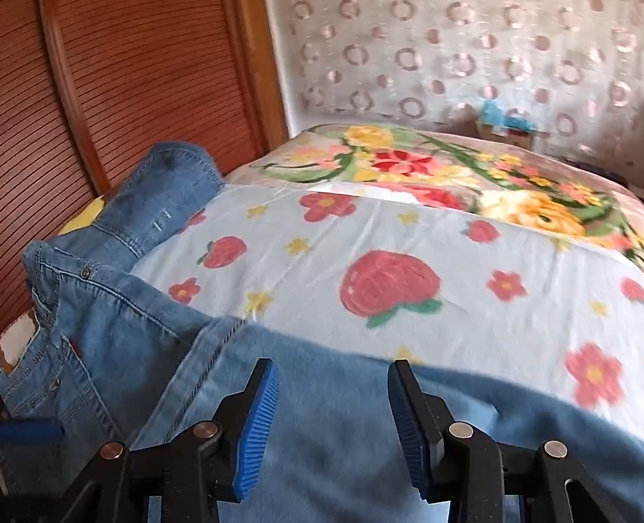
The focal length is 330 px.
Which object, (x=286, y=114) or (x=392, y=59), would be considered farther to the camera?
(x=286, y=114)

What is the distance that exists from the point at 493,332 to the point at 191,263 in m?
0.286

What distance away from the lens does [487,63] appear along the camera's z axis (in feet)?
4.464

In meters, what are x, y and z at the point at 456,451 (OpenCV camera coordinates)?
(0.034, 0.047, 0.067)

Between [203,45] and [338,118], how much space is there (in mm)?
1221

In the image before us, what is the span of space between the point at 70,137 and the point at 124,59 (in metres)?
0.266

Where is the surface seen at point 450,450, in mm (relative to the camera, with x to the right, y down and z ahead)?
(33, 48, 69)

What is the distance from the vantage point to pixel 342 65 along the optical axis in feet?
5.636

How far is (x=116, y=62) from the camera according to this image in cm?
64.4

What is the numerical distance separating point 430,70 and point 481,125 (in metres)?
0.413

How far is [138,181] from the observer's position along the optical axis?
0.362 meters

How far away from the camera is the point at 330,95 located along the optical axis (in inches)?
74.13

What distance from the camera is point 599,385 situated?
6.66 inches

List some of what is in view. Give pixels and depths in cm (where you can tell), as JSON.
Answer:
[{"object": "wooden slatted wardrobe", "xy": [70, 57]}, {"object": "white fruit-print sheet", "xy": [441, 274], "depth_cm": 27.9}, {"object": "floral blanket", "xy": [441, 163], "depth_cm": 103.2}, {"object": "pants", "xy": [335, 454]}]

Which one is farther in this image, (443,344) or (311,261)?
(311,261)

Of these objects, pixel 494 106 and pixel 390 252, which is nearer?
pixel 390 252

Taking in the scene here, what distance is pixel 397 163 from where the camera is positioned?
104.3 cm

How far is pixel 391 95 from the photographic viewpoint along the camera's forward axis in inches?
67.76
